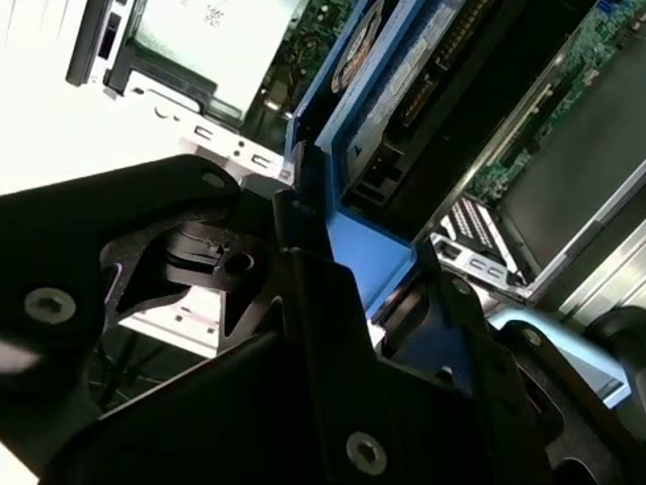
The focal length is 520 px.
Check the photo: how much farther is the spot at (452,151) than the spot at (123,197) in millimetres? Roughly is fine. Just the number.
Answer: 38
distance from camera to the spot at (197,476) in millimetres? Roughly is fine. Just the number.
Answer: 61
At what distance from the camera does the spot at (210,267) appear in millimetres? Roughly is fine. Just the number.
Answer: 109
How far back from the lens is the spot at (153,64) in millimetres? Roughly is fine. Just the number.
Answer: 301
